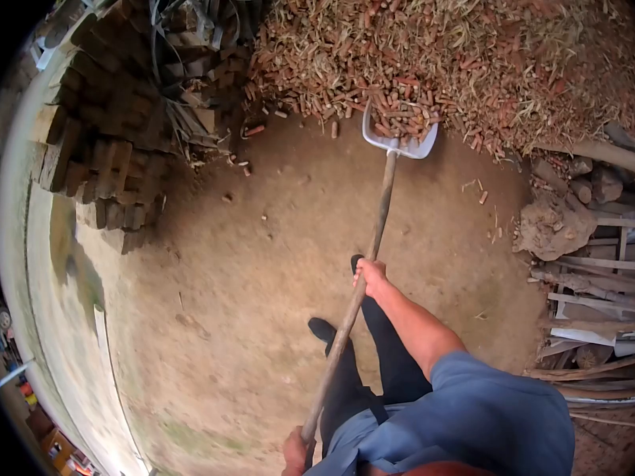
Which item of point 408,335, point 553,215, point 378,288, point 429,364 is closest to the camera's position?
point 429,364

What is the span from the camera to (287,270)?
121.2 cm

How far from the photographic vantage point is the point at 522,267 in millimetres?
1178

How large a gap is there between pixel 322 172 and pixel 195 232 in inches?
29.57

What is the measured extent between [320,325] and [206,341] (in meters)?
0.733

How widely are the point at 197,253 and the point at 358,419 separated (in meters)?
1.138

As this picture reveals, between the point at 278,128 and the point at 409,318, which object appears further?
the point at 278,128

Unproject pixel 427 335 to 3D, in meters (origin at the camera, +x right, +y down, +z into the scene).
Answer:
(0.206, 0.187, 0.404)

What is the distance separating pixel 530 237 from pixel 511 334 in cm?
74.8

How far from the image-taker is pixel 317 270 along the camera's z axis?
119.8cm

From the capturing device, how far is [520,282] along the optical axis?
1.184 meters

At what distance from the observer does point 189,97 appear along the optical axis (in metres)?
0.763

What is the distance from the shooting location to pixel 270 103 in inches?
45.96

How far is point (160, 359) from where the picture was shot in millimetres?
1323

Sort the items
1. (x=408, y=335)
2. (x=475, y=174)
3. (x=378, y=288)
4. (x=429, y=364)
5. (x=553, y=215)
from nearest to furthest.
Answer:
(x=429, y=364), (x=408, y=335), (x=378, y=288), (x=553, y=215), (x=475, y=174)

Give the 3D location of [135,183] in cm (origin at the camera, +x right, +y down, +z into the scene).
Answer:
(-87.6, -25.6, 90.1)

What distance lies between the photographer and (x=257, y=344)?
1237mm

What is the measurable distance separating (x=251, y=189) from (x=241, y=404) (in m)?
1.455

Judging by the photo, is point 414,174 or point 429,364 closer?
point 429,364

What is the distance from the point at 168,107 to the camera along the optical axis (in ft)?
2.655

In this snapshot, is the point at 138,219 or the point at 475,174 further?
the point at 475,174

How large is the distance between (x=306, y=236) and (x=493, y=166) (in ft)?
3.869

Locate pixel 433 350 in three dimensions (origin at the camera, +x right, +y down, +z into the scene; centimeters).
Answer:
(20.7, 20.6, 37.4)
